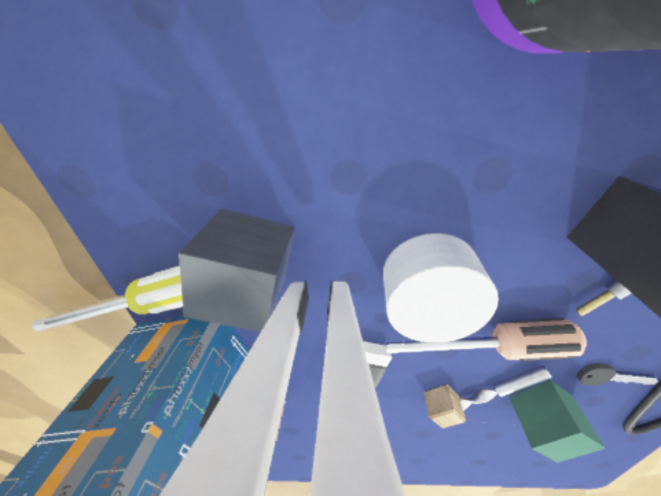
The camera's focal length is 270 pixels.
How far ahead of the fingertips is the drill bit at (509, 385), measured along the gripper's pointing direction? Answer in centimetres. Roughly is fine.
About 2 cm
How much more must the gripper move forward for its fingers to be level with the spot at (72, 390)? Answer in centimetres. Roughly is fine.
About 3 cm
Aligning with the block at (444, 406). Lateral correction? Vertical correction? Answer in centimetres. Roughly is fine.
Right: 7 cm, down: 11 cm
Please give the horizontal and the vertical move that line up the jaws with the screwdriver at (136, 297). Answer in centimetres. Roughly is fine.
Left: 9 cm, down: 1 cm
State the gripper-frame displacement from the fingertips to the box at (135, 414). Answer in centimetres. Roughly is fine.
Left: 7 cm, down: 4 cm, back: 3 cm
To point the jaws dead-on at the screwdriver at (516, 341), how much should they move horizontally and vertically in the gripper frame? Answer in centimetres. Roughly is fine.
Right: 10 cm, down: 4 cm
